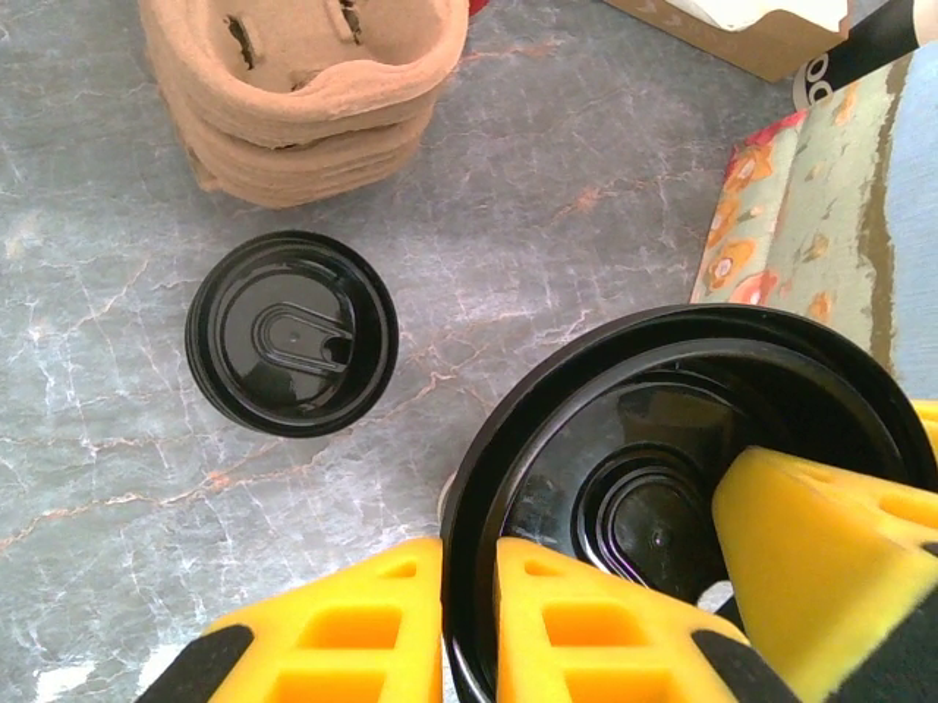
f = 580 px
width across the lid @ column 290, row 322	90 millimeters
